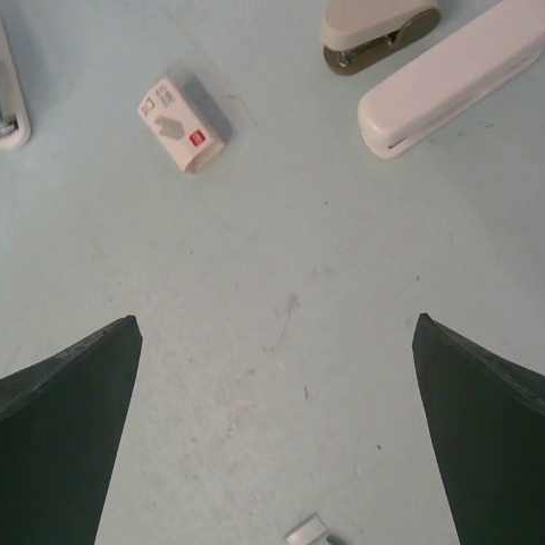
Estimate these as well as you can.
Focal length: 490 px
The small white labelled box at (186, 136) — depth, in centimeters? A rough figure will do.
30cm

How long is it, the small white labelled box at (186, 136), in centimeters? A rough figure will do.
5cm

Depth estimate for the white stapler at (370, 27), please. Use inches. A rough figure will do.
10in

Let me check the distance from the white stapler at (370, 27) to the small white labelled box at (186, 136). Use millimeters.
123mm

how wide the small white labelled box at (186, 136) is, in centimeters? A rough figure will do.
3cm

